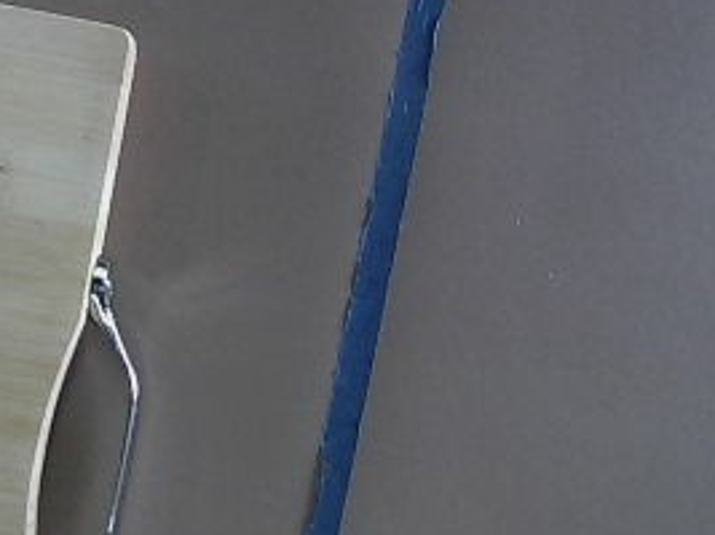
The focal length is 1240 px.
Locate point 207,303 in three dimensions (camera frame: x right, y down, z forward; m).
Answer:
(-0.043, 0.010, 0.349)

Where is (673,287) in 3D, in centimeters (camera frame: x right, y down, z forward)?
(9.0, 0.6, 36.0)

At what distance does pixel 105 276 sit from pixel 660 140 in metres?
0.16

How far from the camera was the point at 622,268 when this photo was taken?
1.176ft

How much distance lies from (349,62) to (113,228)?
0.267 ft

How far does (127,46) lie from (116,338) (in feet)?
0.27

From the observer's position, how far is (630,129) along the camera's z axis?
1.171ft

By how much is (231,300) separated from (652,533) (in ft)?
0.46

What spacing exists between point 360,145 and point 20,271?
101 millimetres

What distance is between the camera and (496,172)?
35.4 cm

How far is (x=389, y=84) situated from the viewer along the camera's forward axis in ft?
1.15

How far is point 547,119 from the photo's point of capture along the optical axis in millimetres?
355

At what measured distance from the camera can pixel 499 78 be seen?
1.159 ft

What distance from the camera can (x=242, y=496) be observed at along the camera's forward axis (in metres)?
0.35

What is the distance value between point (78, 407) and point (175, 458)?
0.101 ft

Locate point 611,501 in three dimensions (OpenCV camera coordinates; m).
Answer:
(0.073, 0.068, 0.361)

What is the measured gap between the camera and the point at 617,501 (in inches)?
14.23

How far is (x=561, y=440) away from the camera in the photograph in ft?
1.18
